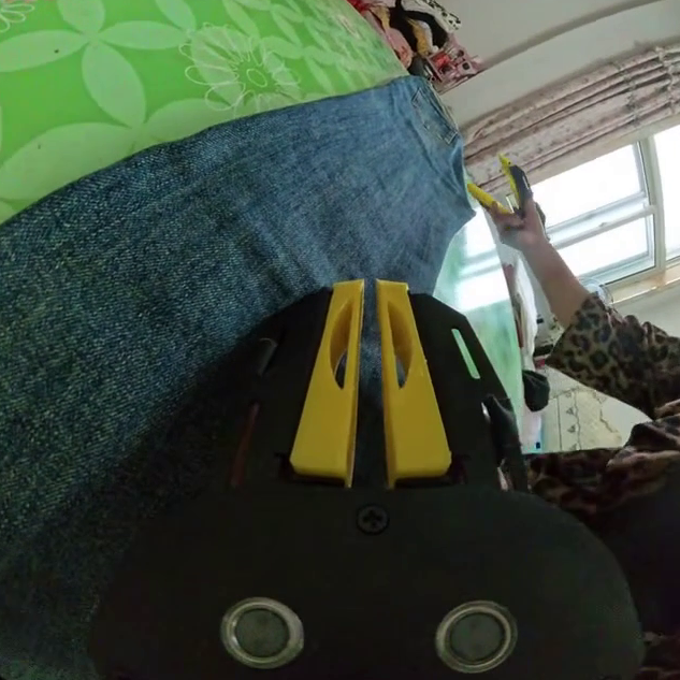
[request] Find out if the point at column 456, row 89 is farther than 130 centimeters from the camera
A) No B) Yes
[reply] B) Yes
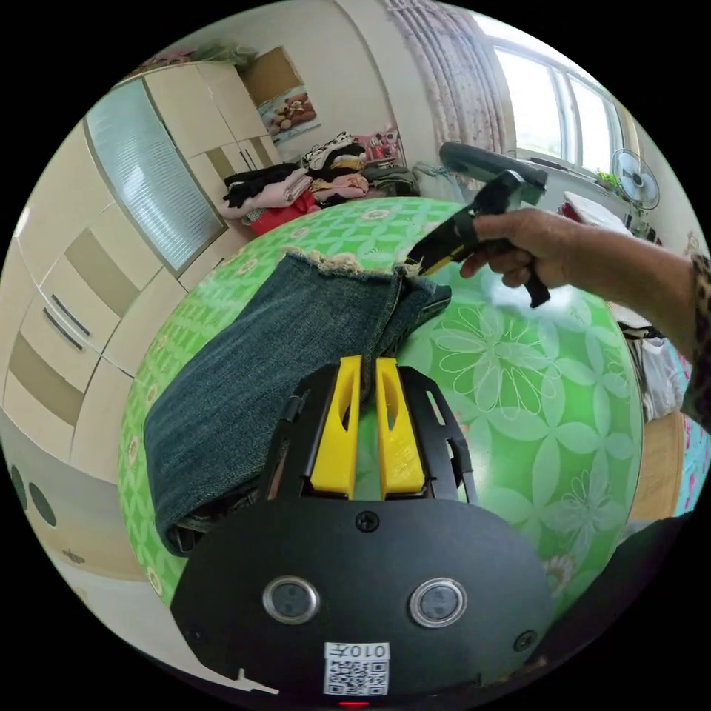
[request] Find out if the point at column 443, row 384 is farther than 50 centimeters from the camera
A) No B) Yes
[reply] A) No
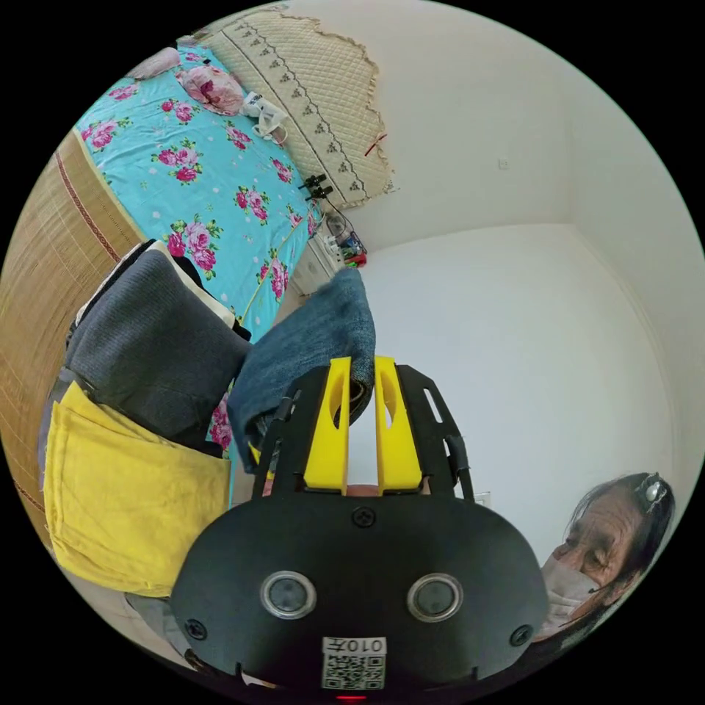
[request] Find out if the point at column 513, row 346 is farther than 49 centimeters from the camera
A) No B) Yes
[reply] B) Yes
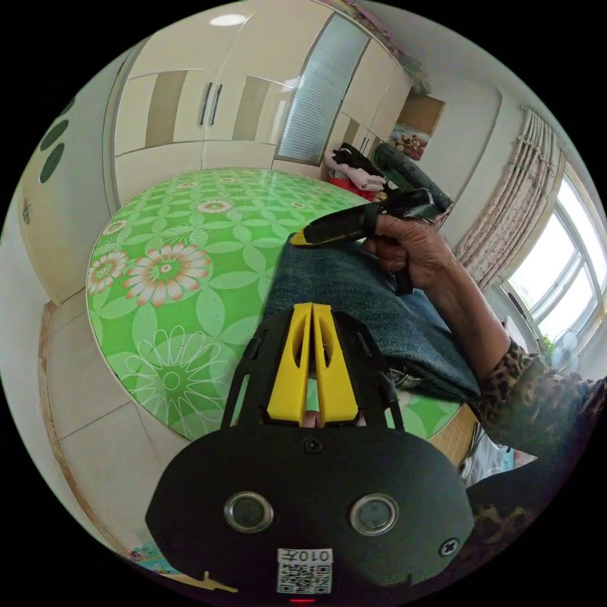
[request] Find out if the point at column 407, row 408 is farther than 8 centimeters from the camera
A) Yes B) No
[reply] A) Yes
